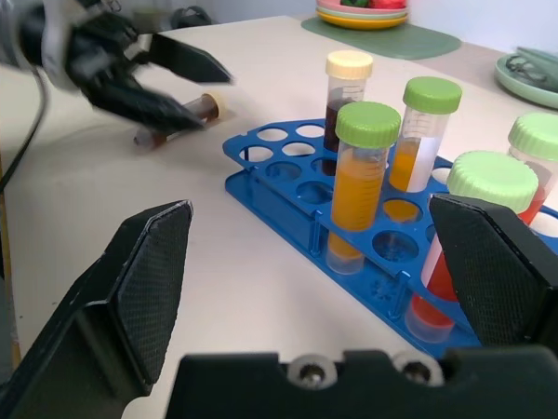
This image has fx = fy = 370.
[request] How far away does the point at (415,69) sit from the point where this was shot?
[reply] Approximately 578 millimeters
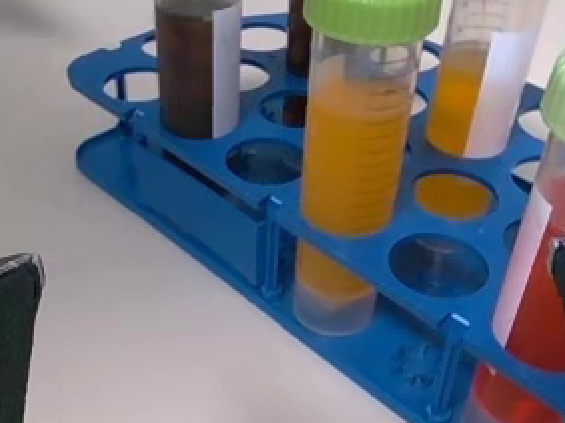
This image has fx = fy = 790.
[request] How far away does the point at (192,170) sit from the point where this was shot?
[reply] Approximately 271 millimeters
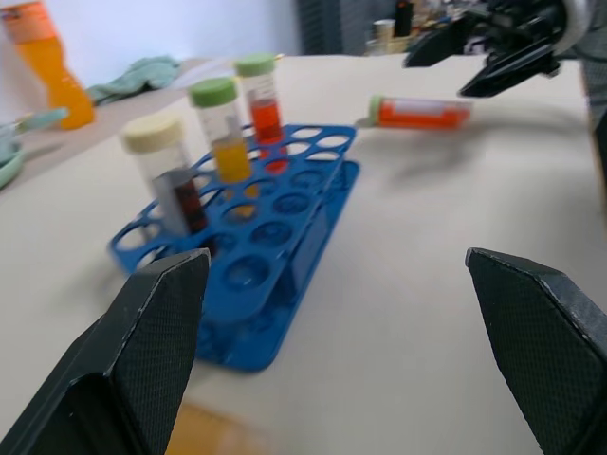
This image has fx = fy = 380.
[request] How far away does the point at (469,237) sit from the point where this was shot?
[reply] Approximately 270 millimeters
